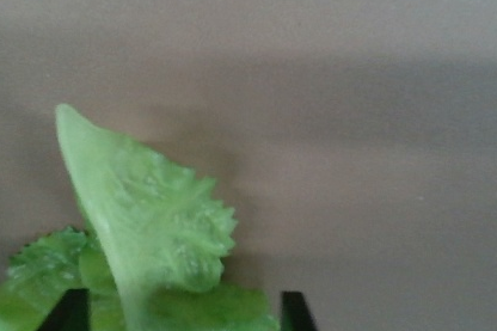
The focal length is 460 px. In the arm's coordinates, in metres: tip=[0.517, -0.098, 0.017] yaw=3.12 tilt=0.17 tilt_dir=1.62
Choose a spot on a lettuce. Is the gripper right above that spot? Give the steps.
Lettuce: pixel (149, 310)
Spot straight below the gripper: (187, 312)
Error right in the picture: about -0.012 m
Error up in the picture: about 0.008 m
Picture right, in the arm's axes = (cos(yaw), sin(yaw)) = (cos(3.12), sin(3.12)) = (-1.000, 0.022)
Picture up, in the arm's axes = (-sin(yaw), cos(yaw)) = (-0.022, -1.000)
Move = error right * picture right + error up * picture up = -0.012 * (-1.000, 0.022) + 0.008 * (-0.022, -1.000) = (0.012, -0.008) m
New position = tip + move = (0.517, -0.098) + (0.012, -0.008) = (0.529, -0.106) m
Distance to move = sqrt(0.012^2 + (-0.008)^2) = 0.014 m
Lined up (within 0.02 m)? 0.014 < 0.02, so yes
